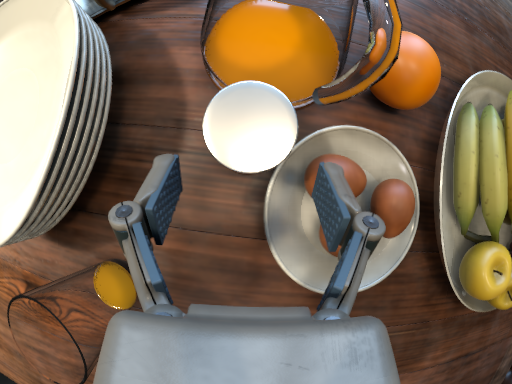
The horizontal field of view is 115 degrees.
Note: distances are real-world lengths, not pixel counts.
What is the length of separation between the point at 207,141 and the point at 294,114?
0.05 metres

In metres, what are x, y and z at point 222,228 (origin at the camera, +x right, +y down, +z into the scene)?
(-0.030, 0.033, 0.227)

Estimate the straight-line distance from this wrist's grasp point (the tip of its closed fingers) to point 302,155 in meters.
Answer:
0.09

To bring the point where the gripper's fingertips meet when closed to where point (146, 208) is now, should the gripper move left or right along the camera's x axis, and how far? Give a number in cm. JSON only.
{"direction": "left", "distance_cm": 4.1}

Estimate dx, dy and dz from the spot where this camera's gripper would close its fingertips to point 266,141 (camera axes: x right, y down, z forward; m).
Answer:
(0.010, -0.024, 0.007)

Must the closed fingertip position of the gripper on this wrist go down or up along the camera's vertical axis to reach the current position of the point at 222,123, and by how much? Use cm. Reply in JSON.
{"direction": "up", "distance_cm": 3.5}

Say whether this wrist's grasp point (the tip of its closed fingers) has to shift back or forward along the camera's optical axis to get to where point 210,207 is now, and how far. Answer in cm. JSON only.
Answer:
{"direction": "forward", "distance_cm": 9.0}

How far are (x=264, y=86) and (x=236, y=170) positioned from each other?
0.173ft

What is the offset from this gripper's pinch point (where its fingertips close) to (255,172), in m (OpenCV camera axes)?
(0.004, -0.006, 0.007)

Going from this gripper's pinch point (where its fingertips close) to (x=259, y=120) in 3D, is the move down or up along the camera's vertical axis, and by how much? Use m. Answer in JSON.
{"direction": "up", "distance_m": 0.036}

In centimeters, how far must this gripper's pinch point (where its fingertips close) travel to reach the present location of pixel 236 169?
1.2

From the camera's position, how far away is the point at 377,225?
0.10 metres

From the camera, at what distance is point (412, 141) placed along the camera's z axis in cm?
23.3

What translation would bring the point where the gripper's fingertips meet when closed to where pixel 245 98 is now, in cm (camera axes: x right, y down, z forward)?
(-0.2, -5.0, 0.5)

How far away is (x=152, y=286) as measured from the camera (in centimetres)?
7.4

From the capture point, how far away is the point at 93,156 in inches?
6.68

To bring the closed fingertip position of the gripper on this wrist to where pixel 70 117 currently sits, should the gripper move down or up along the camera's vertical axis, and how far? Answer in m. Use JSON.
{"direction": "up", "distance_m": 0.043}

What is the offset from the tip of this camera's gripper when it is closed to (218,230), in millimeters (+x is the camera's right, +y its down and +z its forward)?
(-30, 39, 91)

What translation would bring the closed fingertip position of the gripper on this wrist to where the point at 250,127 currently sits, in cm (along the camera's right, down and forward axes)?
(0.1, -3.2, 0.6)

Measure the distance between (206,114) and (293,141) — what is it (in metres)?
0.05
